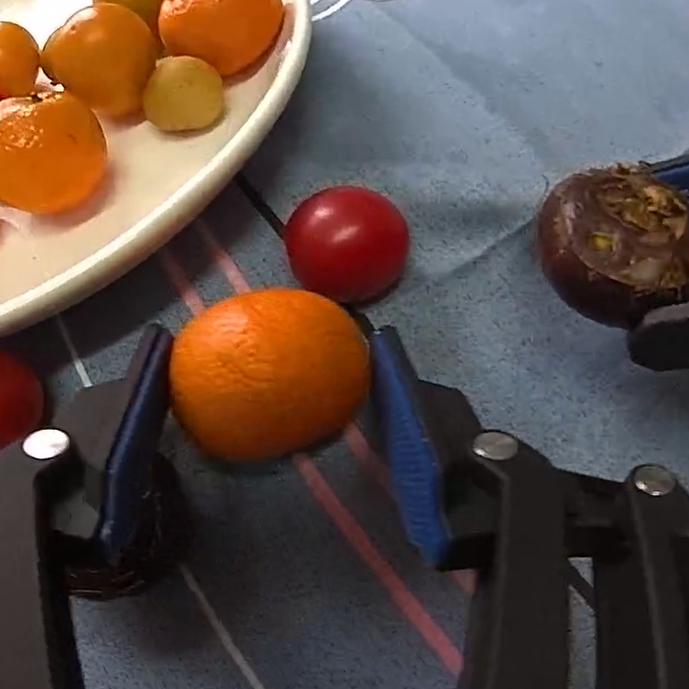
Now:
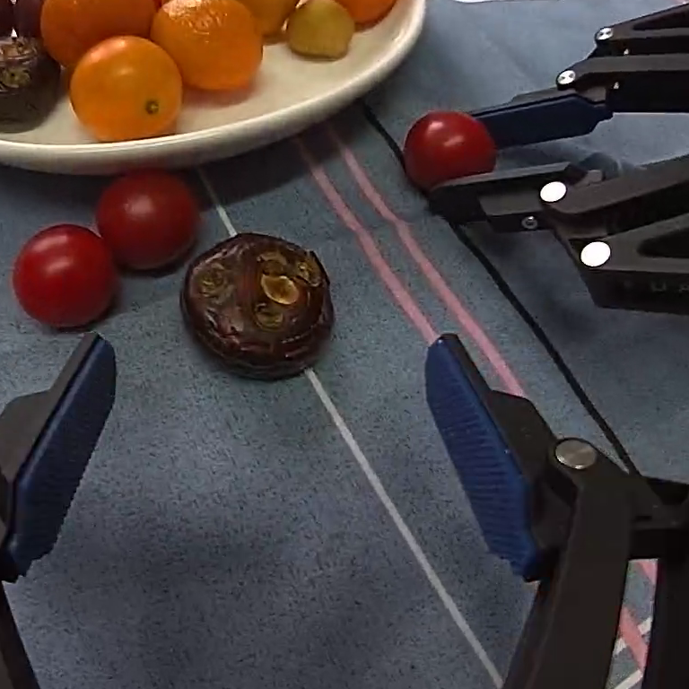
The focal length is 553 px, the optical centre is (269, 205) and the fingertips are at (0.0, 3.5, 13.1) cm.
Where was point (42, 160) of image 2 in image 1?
out of view
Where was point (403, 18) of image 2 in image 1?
[282, 55]
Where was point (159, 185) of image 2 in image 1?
out of view
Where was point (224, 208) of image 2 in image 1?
[83, 362]
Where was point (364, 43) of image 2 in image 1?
[245, 98]
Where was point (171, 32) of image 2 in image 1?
out of view
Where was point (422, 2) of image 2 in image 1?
[303, 27]
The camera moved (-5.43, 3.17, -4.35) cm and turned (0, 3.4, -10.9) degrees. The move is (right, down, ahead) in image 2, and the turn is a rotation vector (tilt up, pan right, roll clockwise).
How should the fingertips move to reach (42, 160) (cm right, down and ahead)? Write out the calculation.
In image 1: out of view, so can't triangulate
Estimated depth: about 15.1 cm
Right of the camera: about -6.6 cm
Down from the camera: about -1.3 cm
From the fingertips = (right, down, depth) - fingertips = (-6.6, -1.3, 15.1) - (0.0, 3.5, 13.1) = (-6.6, -4.8, 2.0) cm
If I closed now, would that point be between the fingertips? no
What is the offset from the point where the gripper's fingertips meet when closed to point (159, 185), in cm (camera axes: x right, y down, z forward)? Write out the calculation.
In image 1: out of view, so can't triangulate
Estimated depth: about 16.2 cm
Right of the camera = (x - centre x) * depth / focal length = (159 - 269) * 16.2 / 553 = -3.2 cm
Down from the camera = (y - centre y) * depth / focal length = (185 - 205) * 16.2 / 553 = -0.6 cm
From the fingertips = (right, down, depth) - fingertips = (-3.2, -0.6, 16.2) - (0.0, 3.5, 13.1) = (-3.2, -4.1, 3.1) cm
If I closed now, would that point be between the fingertips? no
